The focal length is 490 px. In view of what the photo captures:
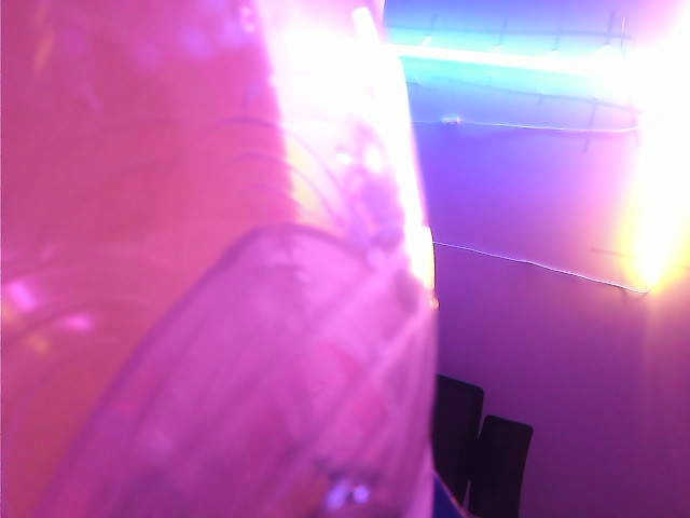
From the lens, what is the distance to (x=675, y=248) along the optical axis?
1534 mm

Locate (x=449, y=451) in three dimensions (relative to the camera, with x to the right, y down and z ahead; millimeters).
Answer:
(318, 630, 1598)

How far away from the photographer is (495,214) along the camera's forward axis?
1.699 metres

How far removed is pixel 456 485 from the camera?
1604mm

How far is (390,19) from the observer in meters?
1.711

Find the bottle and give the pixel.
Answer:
(248,323)

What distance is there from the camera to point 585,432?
1.678m

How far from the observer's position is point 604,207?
159.1 cm

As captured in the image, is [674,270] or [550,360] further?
[550,360]

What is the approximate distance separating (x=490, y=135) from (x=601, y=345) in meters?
0.794

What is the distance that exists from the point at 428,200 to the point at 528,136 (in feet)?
1.275

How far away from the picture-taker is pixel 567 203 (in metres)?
1.625

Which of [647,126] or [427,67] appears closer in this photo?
[647,126]

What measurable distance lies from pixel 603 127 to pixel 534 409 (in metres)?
0.975

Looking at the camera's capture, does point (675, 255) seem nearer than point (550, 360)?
Yes

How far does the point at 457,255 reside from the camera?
1.757 metres

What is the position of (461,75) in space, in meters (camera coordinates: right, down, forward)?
(0.374, -0.616, 1.662)

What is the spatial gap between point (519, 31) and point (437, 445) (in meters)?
1.362
